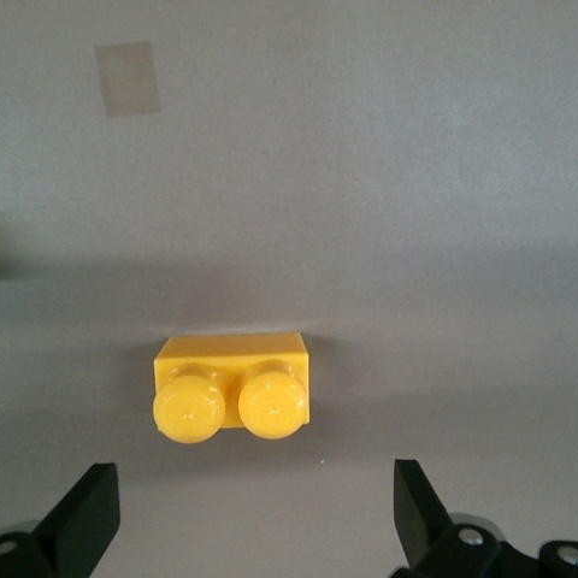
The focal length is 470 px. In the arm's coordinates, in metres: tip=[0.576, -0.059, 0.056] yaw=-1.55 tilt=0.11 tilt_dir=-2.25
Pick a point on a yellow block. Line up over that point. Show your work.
Yellow block: pixel (218, 382)
Spot straight below the gripper: (255, 400)
Gap right in the picture ≈ -0.014 m
Gap up in the picture ≈ 0.024 m
Picture right, in the arm's axes = (cos(yaw), sin(yaw)) = (cos(-1.55), sin(-1.55)) = (0.021, -1.000)
Picture up, in the arm's axes = (-sin(yaw), cos(yaw)) = (1.000, 0.021)
Move = gap right * picture right + gap up * picture up = -0.014 * (0.021, -1.000) + 0.024 * (1.000, 0.021) = (0.024, 0.015) m
Target = tip + move = (0.576, -0.059) + (0.024, 0.015) = (0.600, -0.044) m
Length of the move = sqrt(0.024^2 + 0.015^2) = 0.028 m
Already lined up (within 0.02 m)? 0.028 >= 0.02, so no
